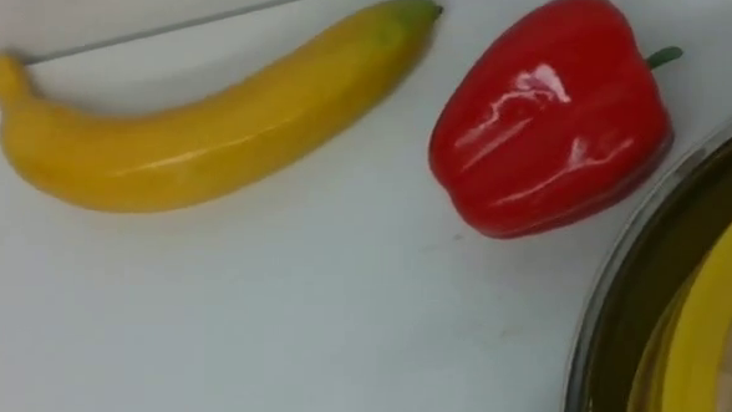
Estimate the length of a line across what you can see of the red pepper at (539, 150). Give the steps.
True size: about 9.2 cm
Edge pixels: (482, 233), (628, 24)
Size in pixels = sqrt((628 - 482)^2 + (233 - 24)^2) = 255 px
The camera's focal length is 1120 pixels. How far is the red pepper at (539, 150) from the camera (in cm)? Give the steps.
Distance = focal length * true size / size in pixels = 1120 * 9.2 / 255 = 40.4 cm
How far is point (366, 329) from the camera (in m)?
0.44
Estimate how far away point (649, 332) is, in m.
0.37
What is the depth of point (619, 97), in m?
0.39
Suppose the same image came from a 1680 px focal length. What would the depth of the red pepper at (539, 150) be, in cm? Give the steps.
Distance = focal length * true size / size in pixels = 1680 * 9.2 / 255 = 60.6 cm
